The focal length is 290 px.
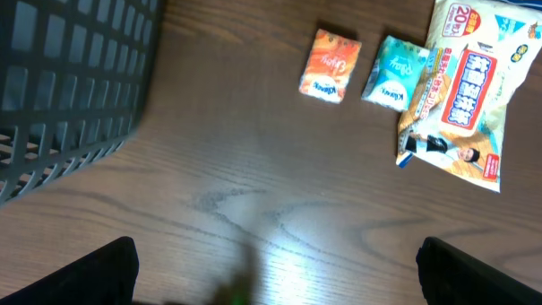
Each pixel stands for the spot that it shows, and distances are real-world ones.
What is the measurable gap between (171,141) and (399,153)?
0.290 meters

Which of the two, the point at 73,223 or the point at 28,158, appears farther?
the point at 73,223

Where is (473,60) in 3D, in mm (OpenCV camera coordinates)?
(223, -101, 313)

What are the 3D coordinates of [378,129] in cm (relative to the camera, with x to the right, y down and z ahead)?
(13.7, -2.9, 36.8)

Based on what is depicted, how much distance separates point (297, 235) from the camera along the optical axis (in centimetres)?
39.3

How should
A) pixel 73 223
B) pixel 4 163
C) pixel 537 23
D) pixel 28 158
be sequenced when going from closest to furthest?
pixel 4 163 < pixel 28 158 < pixel 537 23 < pixel 73 223

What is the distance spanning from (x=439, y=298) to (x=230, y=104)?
12.93 inches

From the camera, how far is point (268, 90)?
0.370 m

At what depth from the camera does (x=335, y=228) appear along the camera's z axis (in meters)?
0.388

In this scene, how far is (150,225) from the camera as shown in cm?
40.5

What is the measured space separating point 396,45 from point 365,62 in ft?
0.140

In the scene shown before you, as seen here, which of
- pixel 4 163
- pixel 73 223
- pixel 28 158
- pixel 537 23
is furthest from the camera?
pixel 73 223

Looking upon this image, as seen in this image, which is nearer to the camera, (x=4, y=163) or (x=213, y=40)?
(x=4, y=163)

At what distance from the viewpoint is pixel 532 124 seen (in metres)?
0.354

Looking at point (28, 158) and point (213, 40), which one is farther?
point (213, 40)

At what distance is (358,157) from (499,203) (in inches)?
7.58

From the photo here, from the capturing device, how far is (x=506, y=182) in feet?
1.198

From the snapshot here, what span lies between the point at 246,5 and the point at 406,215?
13.28 inches

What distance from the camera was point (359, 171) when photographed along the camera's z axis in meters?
0.376

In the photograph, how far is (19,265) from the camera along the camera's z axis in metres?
0.426

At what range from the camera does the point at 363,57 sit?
0.357 metres

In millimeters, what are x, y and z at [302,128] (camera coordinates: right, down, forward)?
(40, -30, 374)

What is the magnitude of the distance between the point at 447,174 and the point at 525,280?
18.1cm
